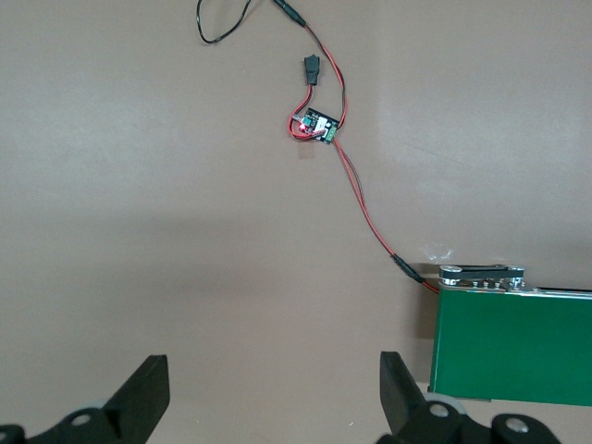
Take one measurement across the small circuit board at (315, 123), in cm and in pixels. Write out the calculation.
Actual span ~ 5.1 cm
Edges: (301, 117), (334, 133)
Span in the image = sqrt((334 - 301)**2 + (133 - 117)**2) = 37 px
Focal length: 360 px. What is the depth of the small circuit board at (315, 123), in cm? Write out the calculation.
Distance from the camera = focal length * actual span / span in the image = 360 * 5.1 / 37 = 49.6 cm
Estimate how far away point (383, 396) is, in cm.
14.4
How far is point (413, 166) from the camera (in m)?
0.512
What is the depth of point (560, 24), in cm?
47.7
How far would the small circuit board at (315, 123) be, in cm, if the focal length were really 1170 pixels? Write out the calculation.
Distance from the camera = focal length * actual span / span in the image = 1170 * 5.1 / 37 = 161.3 cm
